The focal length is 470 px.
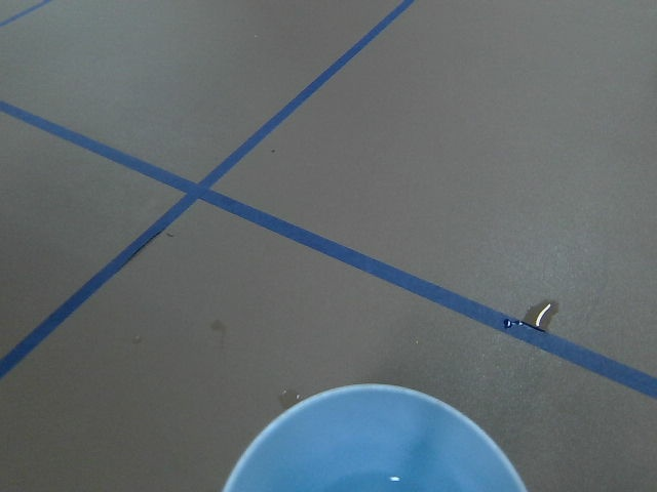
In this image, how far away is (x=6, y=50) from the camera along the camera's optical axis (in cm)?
48.5

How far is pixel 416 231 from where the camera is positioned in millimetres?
276

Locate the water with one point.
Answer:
(394, 478)

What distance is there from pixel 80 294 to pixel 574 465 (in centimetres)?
25.9

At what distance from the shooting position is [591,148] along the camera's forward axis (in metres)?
0.308

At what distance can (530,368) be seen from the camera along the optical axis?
21.7 cm

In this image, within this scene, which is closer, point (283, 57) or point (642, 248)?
point (642, 248)

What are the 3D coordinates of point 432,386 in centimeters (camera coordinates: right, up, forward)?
(4.7, -6.5, 21.5)

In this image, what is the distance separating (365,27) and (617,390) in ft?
1.206

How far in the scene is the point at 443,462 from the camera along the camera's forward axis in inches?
5.60

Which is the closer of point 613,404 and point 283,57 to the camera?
point 613,404

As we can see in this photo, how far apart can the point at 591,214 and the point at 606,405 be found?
0.115 metres

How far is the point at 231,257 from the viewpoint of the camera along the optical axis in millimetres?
276

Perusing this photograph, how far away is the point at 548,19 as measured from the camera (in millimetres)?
419

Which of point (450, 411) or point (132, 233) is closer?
point (450, 411)

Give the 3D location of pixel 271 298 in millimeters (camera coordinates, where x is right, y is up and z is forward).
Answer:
(-31, -29, 255)

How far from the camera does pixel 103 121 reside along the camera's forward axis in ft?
1.252

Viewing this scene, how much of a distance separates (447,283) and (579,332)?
0.216 feet
